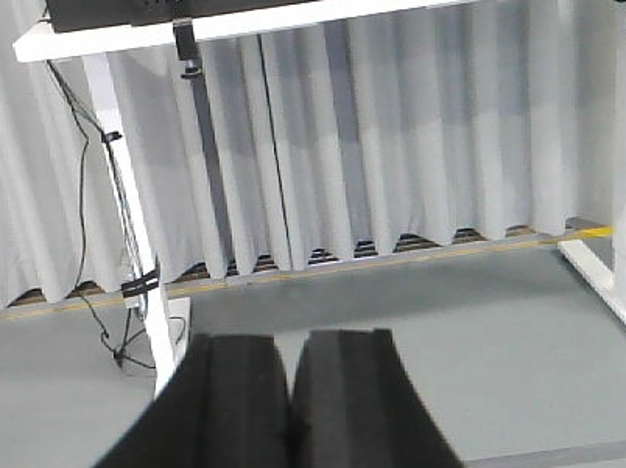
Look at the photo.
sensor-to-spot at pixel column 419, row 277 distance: 2.04 meters
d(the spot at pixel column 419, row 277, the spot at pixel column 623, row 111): 0.69 meters
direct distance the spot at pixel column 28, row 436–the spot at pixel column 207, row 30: 0.98 meters
